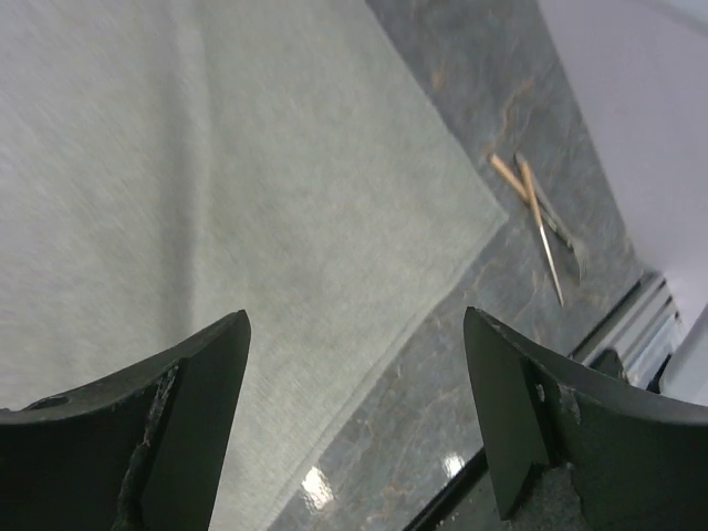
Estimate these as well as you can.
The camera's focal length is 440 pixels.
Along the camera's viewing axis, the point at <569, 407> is 0.076 meters out.
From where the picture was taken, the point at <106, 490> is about 0.067 meters away.
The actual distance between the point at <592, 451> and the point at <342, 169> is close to 0.357 meters.
